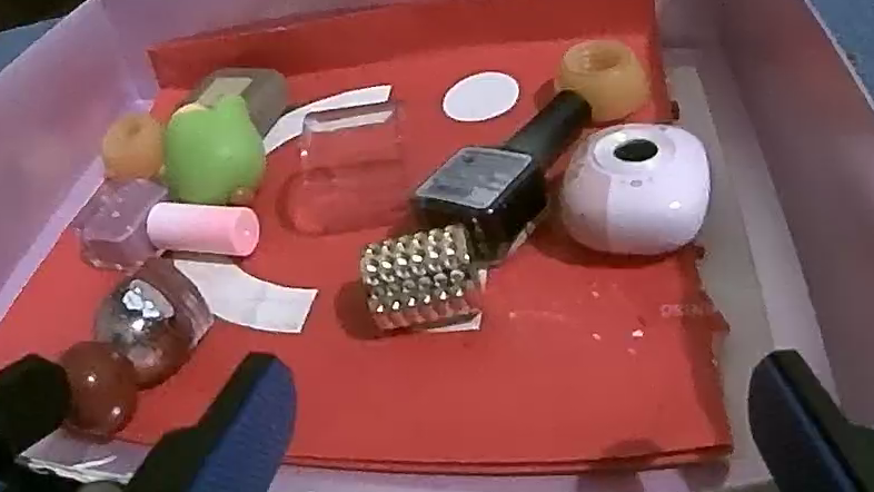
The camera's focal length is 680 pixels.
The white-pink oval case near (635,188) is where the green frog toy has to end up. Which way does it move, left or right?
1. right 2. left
1
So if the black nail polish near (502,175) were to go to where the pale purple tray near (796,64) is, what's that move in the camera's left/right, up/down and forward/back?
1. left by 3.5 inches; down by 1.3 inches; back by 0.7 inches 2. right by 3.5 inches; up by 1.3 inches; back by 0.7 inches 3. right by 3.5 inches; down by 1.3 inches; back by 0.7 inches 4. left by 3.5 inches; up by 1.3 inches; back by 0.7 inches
2
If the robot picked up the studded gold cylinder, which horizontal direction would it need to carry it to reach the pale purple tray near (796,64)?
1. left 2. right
2
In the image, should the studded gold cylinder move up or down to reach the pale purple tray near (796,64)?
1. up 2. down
1
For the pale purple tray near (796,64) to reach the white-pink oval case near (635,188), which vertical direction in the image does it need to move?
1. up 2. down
2
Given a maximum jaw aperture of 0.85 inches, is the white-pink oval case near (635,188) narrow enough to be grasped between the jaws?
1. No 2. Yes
1
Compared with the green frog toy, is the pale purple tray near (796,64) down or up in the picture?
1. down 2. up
2
